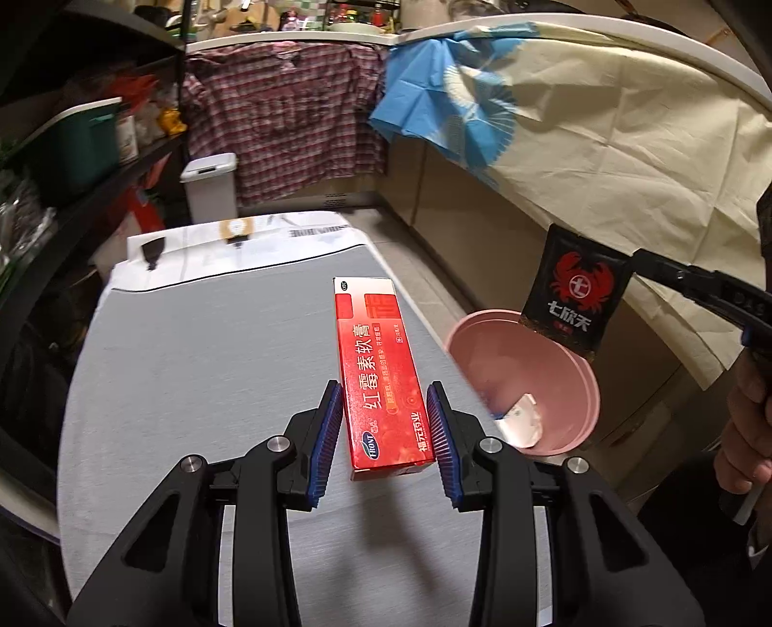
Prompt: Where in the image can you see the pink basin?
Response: (570,401)

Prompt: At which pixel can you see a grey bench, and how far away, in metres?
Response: (194,362), 0.274 m

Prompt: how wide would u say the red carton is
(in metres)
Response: 0.034 m

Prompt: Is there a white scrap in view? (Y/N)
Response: Y

